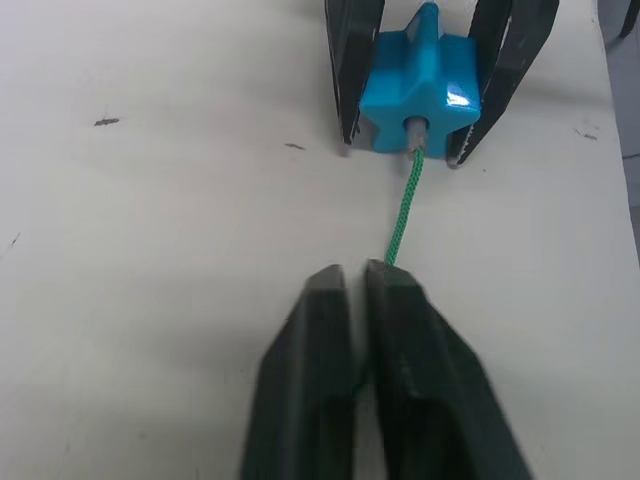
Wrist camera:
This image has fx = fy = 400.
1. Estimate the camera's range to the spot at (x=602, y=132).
From the viewpoint of this photo, the spot at (x=602, y=132) is 131 millimetres away.
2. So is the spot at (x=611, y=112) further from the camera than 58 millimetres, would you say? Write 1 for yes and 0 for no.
1
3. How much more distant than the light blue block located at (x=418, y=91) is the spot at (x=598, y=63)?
The extra depth of the spot at (x=598, y=63) over the light blue block located at (x=418, y=91) is 48 millimetres.
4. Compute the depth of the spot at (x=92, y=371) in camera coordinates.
Relative to the camera, the spot at (x=92, y=371) sits at a depth of 92 millimetres.
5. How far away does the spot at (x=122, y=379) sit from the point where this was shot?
The estimated depth of the spot at (x=122, y=379) from the camera is 92 millimetres.
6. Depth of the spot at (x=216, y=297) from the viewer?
The estimated depth of the spot at (x=216, y=297) from the camera is 101 millimetres.
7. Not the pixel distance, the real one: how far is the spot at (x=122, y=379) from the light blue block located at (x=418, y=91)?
The vector from the spot at (x=122, y=379) to the light blue block located at (x=418, y=91) has a length of 100 millimetres.
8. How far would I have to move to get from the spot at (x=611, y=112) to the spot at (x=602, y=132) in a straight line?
The real-world distance between the spot at (x=611, y=112) and the spot at (x=602, y=132) is approximately 11 millimetres.
